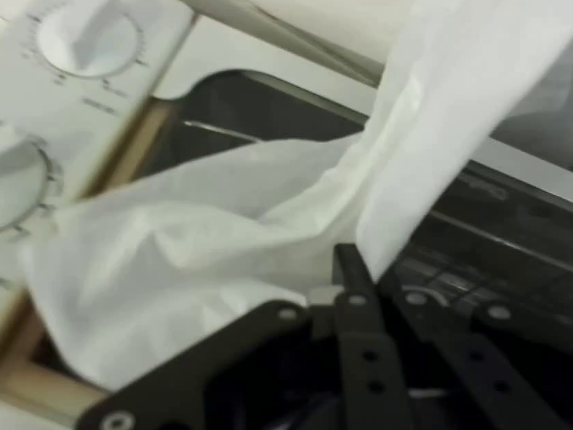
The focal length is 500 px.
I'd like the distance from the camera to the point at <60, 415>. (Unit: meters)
0.149 m

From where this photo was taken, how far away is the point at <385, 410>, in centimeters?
8.1 cm

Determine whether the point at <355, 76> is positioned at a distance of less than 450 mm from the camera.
Yes

